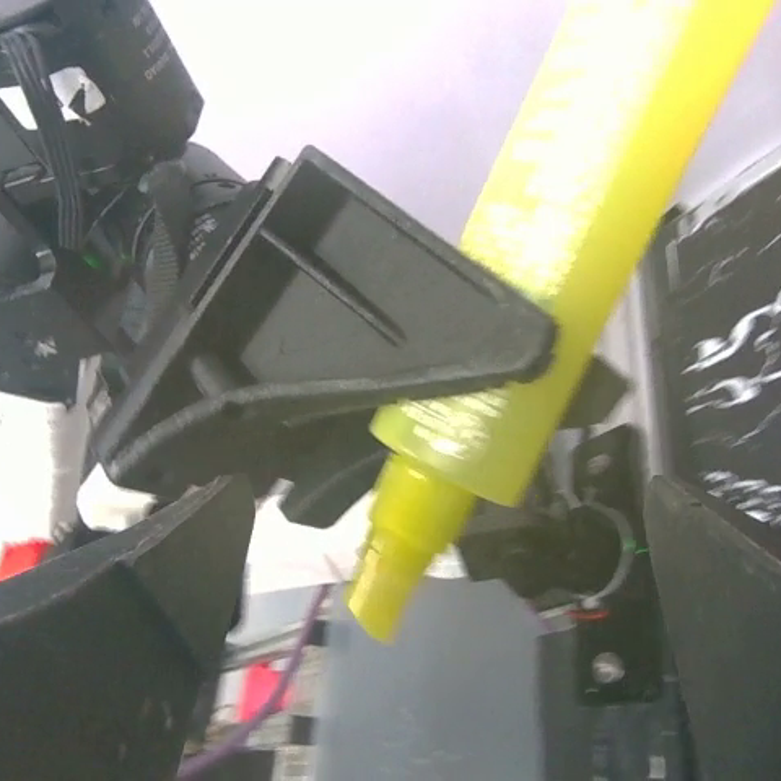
To bring the tool in line with the yellow-green tube at 641,64, nudge it right.
The approach-axis offset between the TCP and the yellow-green tube at 641,64 is 0.069 m.
